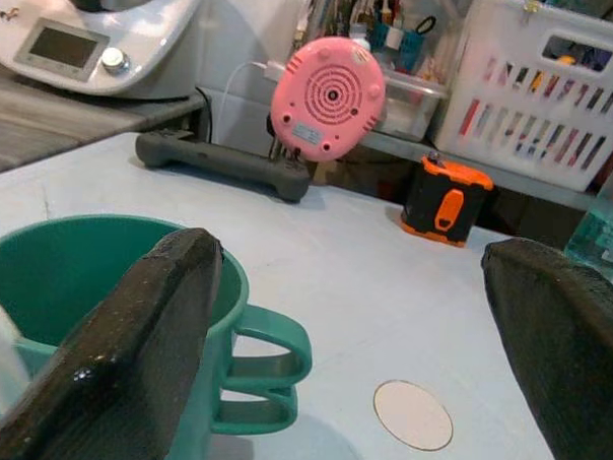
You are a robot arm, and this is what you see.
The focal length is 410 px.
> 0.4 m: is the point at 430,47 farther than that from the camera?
yes
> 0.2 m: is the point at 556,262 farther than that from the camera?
no
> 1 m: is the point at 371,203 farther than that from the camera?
no
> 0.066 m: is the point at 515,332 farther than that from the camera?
yes
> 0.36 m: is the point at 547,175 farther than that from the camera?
yes
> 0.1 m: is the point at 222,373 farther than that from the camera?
yes
